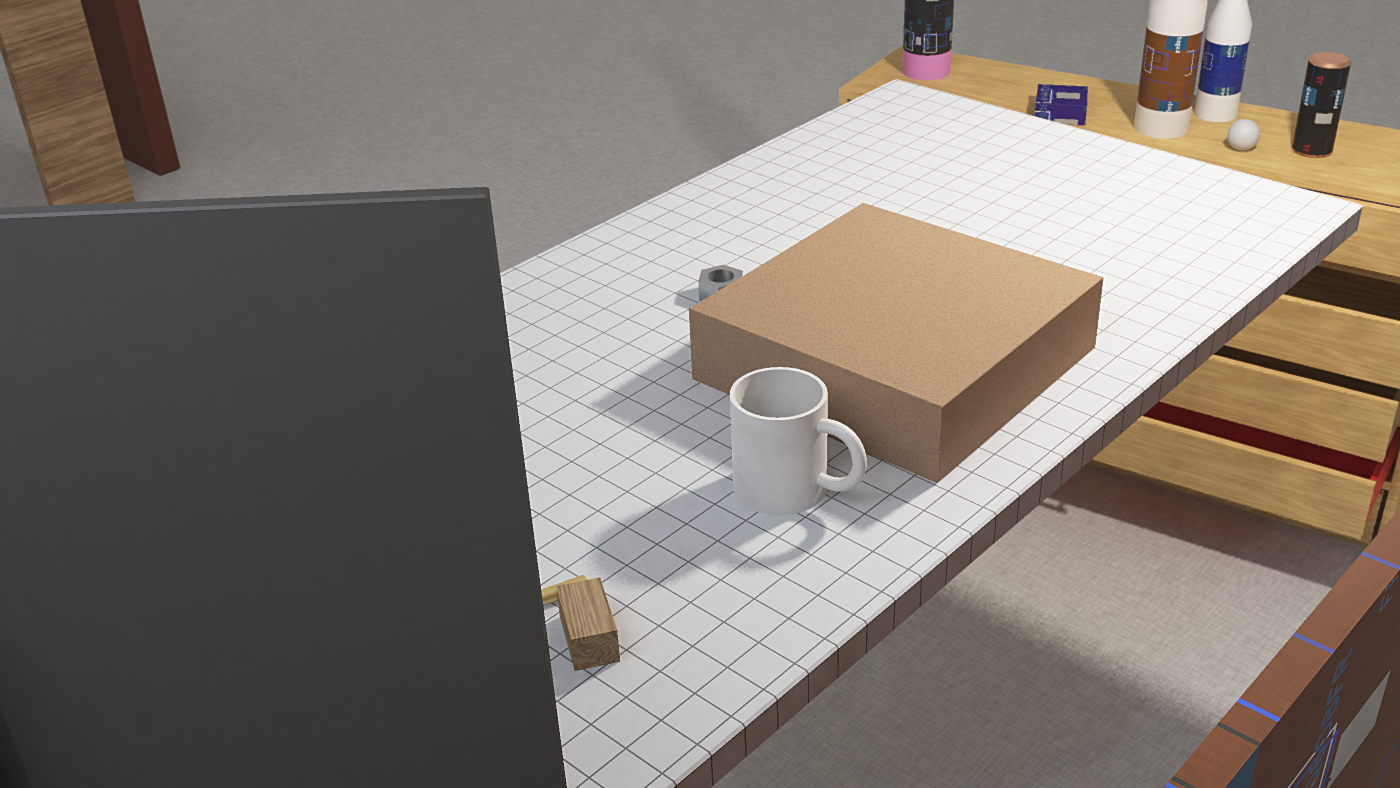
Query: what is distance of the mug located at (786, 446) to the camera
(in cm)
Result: 104 cm
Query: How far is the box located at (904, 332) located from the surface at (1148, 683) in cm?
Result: 103 cm
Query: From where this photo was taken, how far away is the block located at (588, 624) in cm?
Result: 95 cm
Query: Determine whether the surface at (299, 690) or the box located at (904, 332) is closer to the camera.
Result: the surface at (299, 690)
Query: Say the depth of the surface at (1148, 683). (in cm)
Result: 197 cm
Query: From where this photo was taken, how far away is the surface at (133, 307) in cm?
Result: 54 cm
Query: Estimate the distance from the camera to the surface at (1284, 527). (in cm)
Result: 224 cm
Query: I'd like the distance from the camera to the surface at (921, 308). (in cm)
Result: 118 cm
